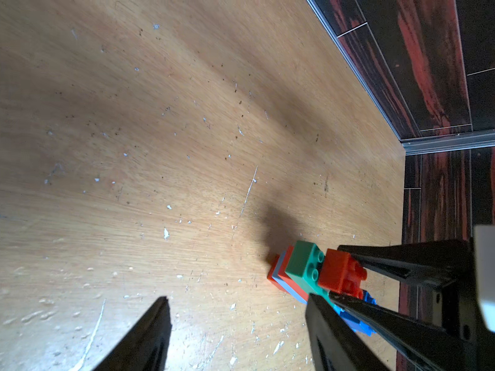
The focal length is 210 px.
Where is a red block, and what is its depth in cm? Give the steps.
Pixel: (342, 273)
Edge pixels: (322, 267), (365, 278)
Size in pixels = sqrt((365 - 322)**2 + (278 - 267)**2) = 44 px
Real size ~ 3.8 cm
Depth = focal length * real size / size in pixels = 210 * 3.8 / 44 = 18.1 cm
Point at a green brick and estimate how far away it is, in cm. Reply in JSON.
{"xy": [307, 257], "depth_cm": 19.4}
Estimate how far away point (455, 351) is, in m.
0.123
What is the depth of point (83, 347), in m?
0.141
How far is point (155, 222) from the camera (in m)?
0.173
